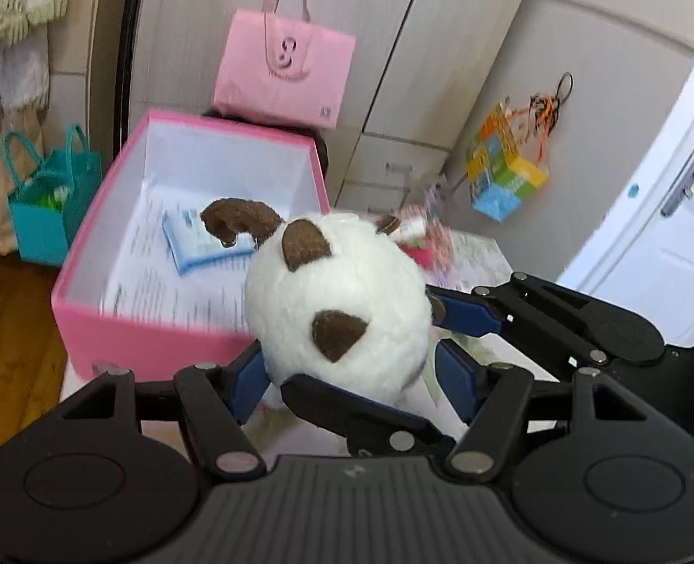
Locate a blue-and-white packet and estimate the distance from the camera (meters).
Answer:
[192,244], 0.397 meters

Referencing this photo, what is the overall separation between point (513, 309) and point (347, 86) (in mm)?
1059

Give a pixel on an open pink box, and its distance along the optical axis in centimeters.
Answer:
(106, 330), 21.8 centimeters

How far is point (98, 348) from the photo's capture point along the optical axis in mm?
230

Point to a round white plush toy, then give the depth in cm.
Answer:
(337, 309), 12.8 cm

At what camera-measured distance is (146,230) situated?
1.343 ft

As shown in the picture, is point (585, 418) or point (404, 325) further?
point (404, 325)

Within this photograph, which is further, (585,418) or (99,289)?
(99,289)

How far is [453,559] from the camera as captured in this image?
0.134 feet

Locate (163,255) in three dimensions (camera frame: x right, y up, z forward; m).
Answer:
(-0.196, 0.026, 0.395)

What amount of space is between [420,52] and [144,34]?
777 mm

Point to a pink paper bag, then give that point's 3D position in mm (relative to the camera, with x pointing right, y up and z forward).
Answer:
[283, 67], at (-155, 513, 859)

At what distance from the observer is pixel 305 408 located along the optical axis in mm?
121

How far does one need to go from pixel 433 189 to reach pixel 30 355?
4.497ft

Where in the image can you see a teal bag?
(47,201)

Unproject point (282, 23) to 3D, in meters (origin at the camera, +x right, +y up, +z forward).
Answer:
(-0.159, 0.621, 0.816)

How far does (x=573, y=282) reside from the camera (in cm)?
87.6

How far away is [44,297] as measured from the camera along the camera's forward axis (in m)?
0.967

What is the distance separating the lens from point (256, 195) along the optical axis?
19.33 inches

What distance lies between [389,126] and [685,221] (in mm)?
933

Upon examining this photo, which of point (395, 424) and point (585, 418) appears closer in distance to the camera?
point (585, 418)

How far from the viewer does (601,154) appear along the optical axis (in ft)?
2.426
